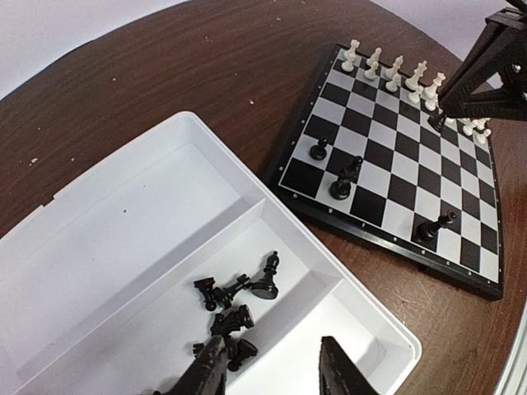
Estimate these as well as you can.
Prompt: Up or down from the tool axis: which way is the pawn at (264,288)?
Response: down

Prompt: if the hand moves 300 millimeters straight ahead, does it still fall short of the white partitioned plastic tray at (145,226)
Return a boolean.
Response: False

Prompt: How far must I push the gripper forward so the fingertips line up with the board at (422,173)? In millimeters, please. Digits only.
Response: 191

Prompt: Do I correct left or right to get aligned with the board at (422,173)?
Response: right

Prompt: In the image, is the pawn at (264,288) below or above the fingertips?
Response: Above

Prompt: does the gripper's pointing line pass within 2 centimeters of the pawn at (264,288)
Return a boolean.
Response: False

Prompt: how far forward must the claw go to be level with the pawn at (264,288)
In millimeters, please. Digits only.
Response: 84

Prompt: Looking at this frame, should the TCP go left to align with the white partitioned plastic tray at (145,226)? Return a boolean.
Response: True

